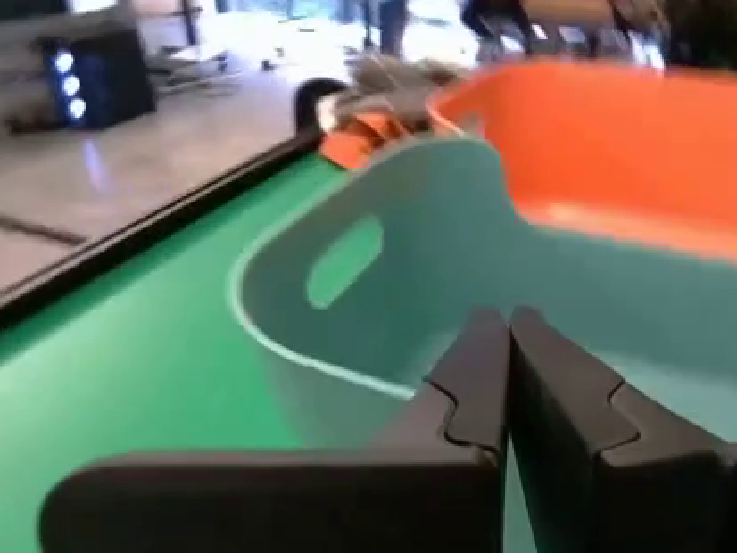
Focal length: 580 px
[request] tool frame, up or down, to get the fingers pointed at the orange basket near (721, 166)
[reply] down
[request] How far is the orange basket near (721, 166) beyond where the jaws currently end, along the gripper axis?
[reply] about 32.5 cm
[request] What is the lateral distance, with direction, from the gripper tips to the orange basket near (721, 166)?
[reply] right by 19.2 cm
